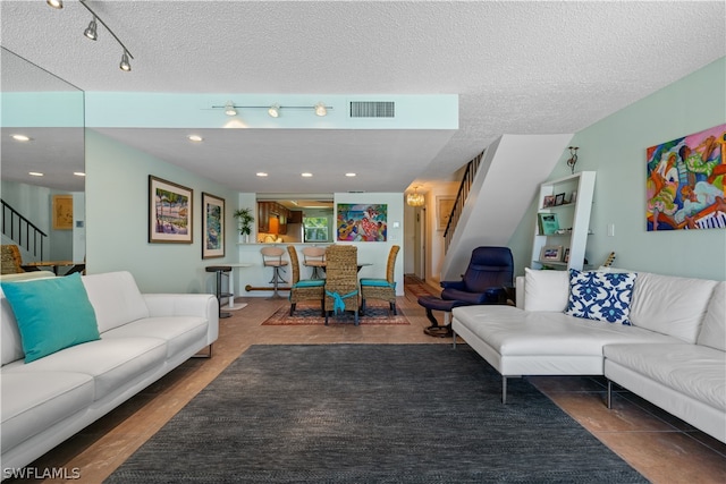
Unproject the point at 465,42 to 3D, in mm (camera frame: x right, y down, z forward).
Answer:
(698, -1357, 2105)

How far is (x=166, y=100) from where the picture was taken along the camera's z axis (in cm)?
292

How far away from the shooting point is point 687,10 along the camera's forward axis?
1838 mm

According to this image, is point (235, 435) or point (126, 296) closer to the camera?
point (235, 435)

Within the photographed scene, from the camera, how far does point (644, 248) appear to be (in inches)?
117

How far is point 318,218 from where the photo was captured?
8578 mm

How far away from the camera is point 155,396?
2.34m

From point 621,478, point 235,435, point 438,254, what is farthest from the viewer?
point 438,254

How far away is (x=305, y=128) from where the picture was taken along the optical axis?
118 inches

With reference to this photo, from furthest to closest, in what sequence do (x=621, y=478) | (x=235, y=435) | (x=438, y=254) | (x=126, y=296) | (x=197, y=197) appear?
(x=438, y=254)
(x=197, y=197)
(x=126, y=296)
(x=235, y=435)
(x=621, y=478)

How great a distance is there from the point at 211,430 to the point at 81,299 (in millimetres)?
1307

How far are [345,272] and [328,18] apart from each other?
3.15 m

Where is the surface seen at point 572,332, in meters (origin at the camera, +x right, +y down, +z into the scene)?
(1.55, 0.67, 2.30)

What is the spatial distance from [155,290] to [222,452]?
9.92ft

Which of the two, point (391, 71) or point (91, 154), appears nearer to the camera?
point (391, 71)

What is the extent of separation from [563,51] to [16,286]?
3878mm

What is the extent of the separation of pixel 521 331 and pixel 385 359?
4.29ft

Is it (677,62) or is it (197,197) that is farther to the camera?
(197,197)

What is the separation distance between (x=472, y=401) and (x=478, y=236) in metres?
3.65

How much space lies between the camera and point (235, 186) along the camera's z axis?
6188 mm

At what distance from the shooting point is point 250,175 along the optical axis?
511 centimetres

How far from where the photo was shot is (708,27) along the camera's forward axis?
1989 mm

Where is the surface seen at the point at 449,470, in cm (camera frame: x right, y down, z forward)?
(43, 115, 155)
